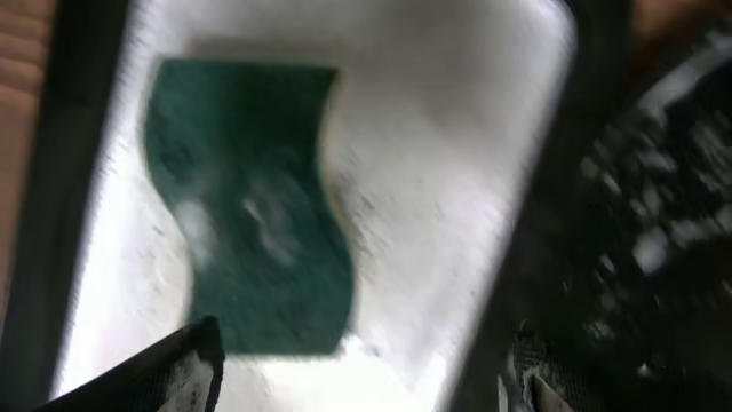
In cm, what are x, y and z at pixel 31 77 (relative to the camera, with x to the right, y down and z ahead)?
(-14.6, -5.6, 15.9)

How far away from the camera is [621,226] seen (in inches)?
6.94

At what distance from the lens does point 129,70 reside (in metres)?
0.150

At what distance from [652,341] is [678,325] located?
15 millimetres

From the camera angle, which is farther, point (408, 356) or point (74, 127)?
point (408, 356)

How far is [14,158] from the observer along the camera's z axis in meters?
0.163

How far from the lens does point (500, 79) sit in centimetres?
16.1

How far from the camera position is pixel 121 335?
0.545ft

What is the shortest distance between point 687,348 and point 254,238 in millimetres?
221

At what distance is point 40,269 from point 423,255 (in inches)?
6.10

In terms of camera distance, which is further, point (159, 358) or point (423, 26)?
point (423, 26)

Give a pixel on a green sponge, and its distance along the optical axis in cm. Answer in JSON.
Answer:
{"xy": [247, 206], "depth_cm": 13.8}

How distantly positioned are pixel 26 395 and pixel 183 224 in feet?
0.341

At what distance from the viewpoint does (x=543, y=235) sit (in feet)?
0.564

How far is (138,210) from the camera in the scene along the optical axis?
159mm

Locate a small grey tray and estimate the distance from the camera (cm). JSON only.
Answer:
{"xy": [459, 160], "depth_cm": 16.5}

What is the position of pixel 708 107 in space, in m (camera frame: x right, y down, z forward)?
(0.156, -0.046, 0.169)

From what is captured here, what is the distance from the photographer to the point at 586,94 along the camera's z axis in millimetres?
163

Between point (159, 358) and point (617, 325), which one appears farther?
point (617, 325)
